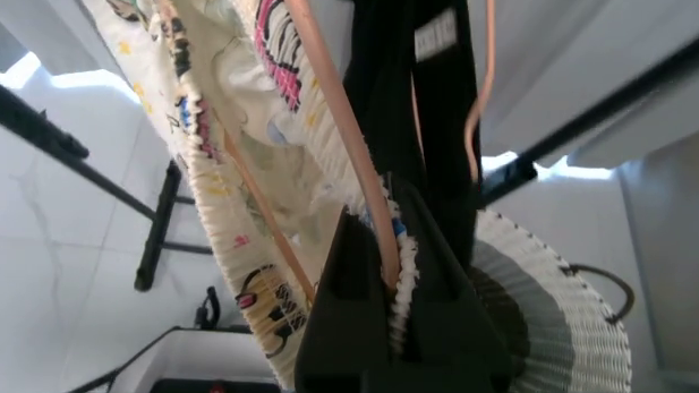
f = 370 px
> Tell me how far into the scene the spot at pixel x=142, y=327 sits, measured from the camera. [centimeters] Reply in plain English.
From the lens, the spot at pixel x=142, y=327 is about 100.8 cm away.
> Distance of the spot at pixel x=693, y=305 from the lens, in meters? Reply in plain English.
The z-distance from the camera to the spot at pixel x=693, y=305 is 1.149 m.
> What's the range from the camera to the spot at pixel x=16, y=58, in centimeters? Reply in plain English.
The estimated depth of the spot at pixel x=16, y=58 from the camera is 101.8 cm.
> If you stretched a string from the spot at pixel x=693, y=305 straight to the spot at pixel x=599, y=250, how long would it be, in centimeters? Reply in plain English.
The spot at pixel x=693, y=305 and the spot at pixel x=599, y=250 sit about 29.2 cm from each other.
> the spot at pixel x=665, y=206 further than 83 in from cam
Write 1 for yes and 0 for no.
0
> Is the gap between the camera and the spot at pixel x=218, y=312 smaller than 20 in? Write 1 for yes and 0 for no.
0
